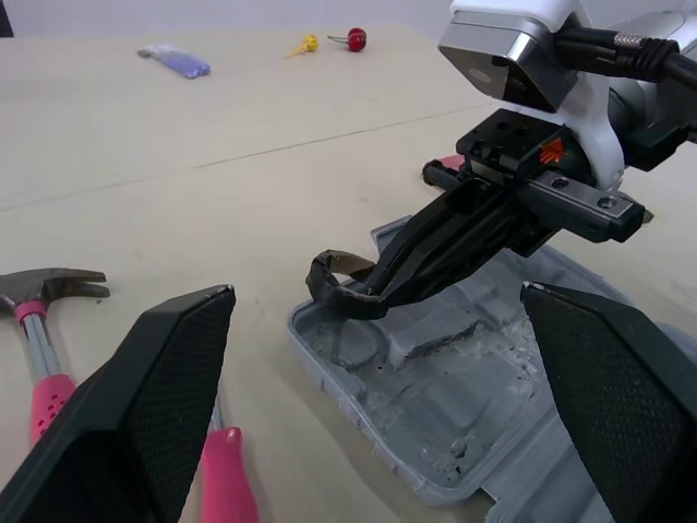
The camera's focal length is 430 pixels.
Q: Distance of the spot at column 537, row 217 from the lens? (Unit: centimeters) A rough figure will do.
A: about 19 cm
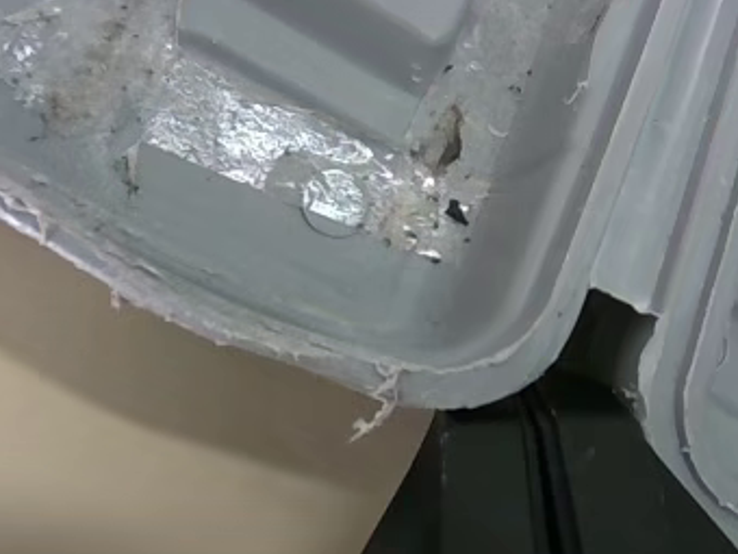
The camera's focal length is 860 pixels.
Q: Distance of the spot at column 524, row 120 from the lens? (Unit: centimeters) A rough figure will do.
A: about 10 cm
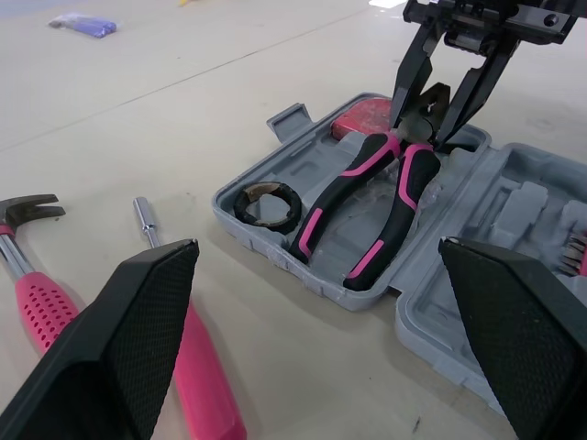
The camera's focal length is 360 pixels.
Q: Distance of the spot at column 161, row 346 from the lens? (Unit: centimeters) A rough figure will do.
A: about 8 cm
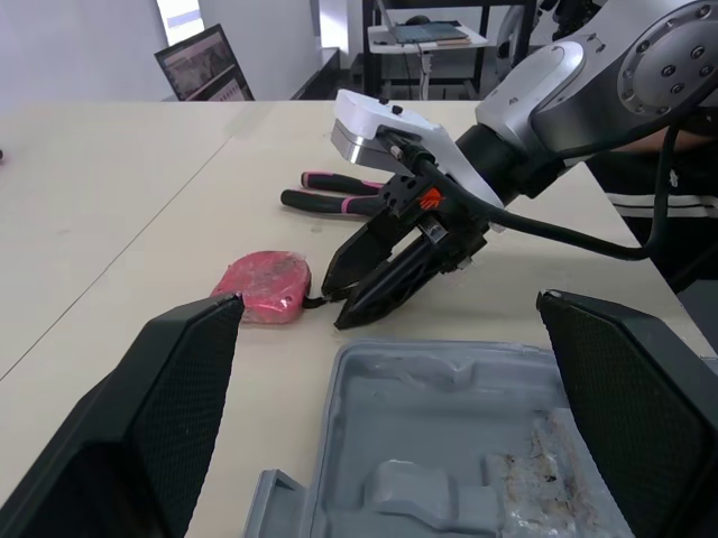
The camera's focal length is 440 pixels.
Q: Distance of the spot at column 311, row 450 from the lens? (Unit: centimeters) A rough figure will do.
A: about 20 cm
